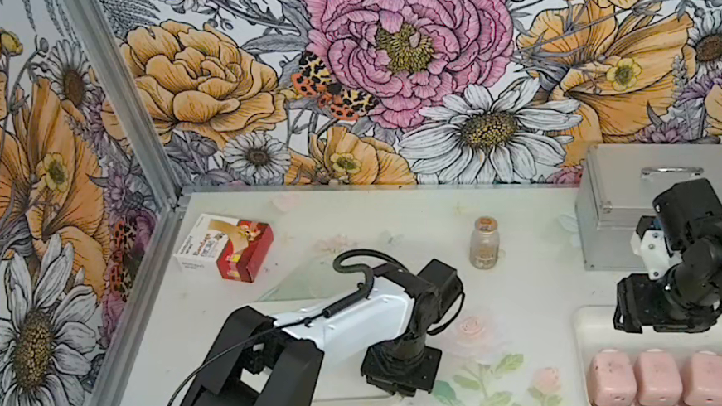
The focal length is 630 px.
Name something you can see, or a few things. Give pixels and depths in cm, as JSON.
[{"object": "small clear glass bottle", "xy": [485, 234], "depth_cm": 105.5}]
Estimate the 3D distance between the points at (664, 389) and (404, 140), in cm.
63.4
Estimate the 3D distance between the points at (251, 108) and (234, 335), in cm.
69.4
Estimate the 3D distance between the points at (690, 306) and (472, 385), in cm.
38.8
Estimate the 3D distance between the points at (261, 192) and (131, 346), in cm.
39.2
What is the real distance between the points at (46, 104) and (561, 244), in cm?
85.1
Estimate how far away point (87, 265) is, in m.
0.99
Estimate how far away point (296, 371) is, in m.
0.52
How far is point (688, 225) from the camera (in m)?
0.66
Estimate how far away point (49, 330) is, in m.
0.90
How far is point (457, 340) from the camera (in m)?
1.02
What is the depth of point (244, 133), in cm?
117.4
